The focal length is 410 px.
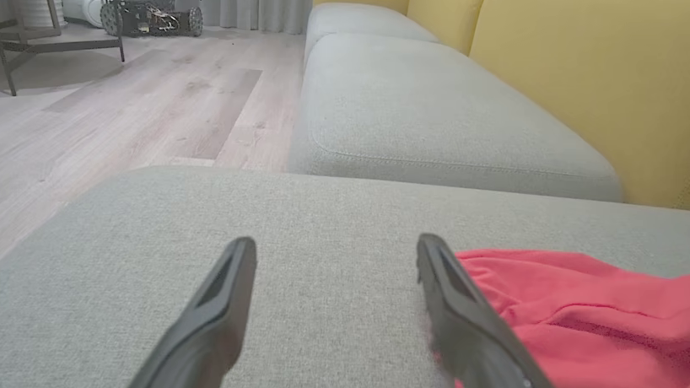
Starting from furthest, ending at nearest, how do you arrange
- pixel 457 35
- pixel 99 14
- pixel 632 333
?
1. pixel 99 14
2. pixel 457 35
3. pixel 632 333

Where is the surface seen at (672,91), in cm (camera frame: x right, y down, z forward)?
(53.4, -16.7, 67.8)

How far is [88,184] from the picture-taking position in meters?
1.11

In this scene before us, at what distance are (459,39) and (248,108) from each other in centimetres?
90.8

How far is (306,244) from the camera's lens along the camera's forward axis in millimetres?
352

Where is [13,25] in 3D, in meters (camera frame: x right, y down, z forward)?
(-2.214, -1.131, 2.672)

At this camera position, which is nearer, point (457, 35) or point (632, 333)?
point (632, 333)

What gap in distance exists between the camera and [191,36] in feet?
9.95

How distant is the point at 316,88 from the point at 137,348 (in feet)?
2.47

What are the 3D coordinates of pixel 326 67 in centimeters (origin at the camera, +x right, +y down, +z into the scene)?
(-4.6, -31.9, 106.0)

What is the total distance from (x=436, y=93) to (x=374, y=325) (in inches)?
26.64

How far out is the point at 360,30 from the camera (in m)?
1.71

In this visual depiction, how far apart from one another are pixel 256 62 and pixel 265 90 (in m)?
0.58

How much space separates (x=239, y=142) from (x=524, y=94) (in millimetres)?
917

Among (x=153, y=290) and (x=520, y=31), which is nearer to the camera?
(x=153, y=290)

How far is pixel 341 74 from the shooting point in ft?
3.19

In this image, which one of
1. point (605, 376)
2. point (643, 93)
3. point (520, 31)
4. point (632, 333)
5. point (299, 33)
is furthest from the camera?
point (299, 33)

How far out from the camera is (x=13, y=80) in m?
1.78

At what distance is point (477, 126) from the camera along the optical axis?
737 millimetres

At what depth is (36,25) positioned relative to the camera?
2.66 metres

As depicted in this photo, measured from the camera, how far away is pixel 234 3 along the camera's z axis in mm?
3454

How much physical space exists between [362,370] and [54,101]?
6.100ft
